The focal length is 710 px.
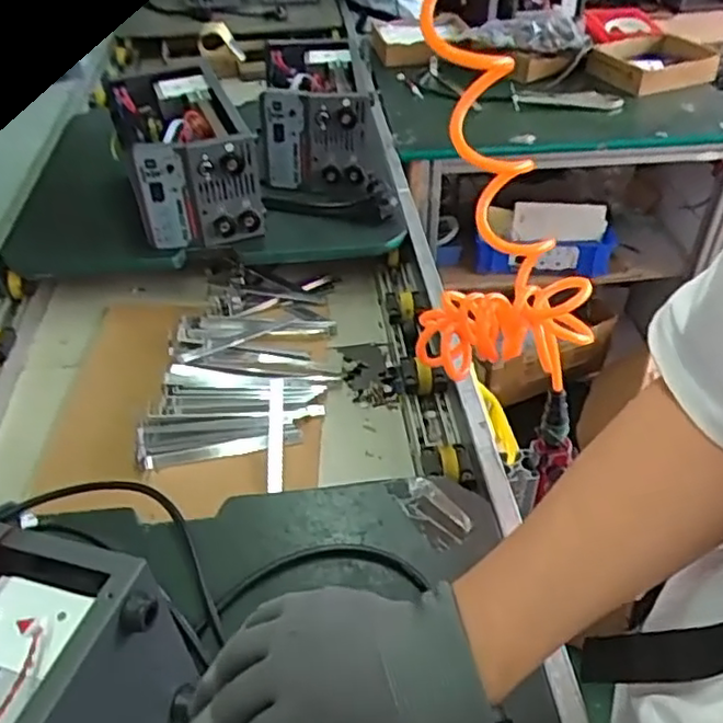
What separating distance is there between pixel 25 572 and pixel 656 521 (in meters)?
0.375

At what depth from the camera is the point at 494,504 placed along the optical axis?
68.4 centimetres

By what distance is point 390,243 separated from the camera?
1041mm

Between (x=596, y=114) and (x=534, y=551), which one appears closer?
(x=534, y=551)

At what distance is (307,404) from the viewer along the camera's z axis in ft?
2.901

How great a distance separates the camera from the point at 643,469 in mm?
339

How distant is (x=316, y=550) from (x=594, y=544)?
1.140ft

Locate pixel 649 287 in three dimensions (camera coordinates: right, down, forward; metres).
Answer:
(0.691, -0.178, 1.703)

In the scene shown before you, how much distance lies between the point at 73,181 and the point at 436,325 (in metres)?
0.693

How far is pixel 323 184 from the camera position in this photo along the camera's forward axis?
44.56 inches

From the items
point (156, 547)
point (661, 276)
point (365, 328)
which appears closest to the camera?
point (156, 547)

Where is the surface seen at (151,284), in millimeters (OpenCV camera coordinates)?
(-318, -117, 1075)

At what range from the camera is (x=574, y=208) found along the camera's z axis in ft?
5.089

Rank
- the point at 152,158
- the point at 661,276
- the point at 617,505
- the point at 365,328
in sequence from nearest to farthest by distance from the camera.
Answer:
the point at 617,505, the point at 152,158, the point at 365,328, the point at 661,276

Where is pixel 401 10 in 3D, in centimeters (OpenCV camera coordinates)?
(11.4, -99.7, 201.3)

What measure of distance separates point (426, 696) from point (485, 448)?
16.56 inches

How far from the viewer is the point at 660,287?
1.709m

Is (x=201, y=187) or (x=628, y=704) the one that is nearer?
(x=628, y=704)

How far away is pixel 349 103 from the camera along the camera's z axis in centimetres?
105.7

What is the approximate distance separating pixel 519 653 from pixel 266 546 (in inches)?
13.44

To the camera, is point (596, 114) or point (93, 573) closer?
point (93, 573)

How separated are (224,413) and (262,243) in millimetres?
275

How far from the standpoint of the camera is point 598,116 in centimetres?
145.3
